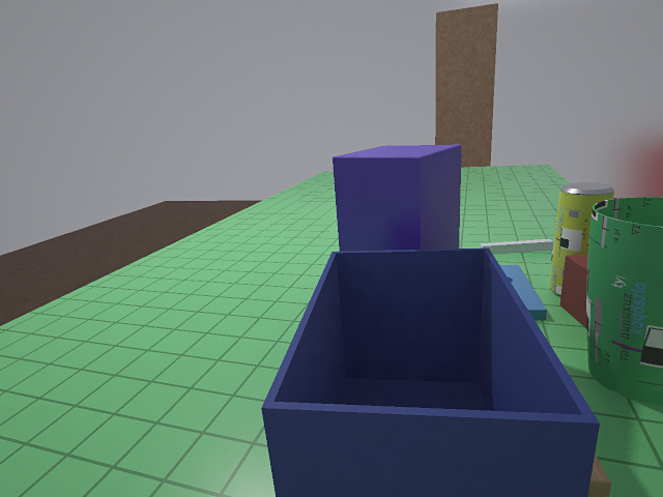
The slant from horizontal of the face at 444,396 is 0 deg.
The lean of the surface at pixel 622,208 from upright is 1 deg.
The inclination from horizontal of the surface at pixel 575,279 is 90 deg.
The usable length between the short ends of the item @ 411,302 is 18 cm.
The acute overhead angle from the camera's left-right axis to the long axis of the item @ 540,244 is 1 deg.
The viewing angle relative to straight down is 71 deg.
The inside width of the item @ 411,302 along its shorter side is 12 cm.
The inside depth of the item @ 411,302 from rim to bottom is 12 cm.
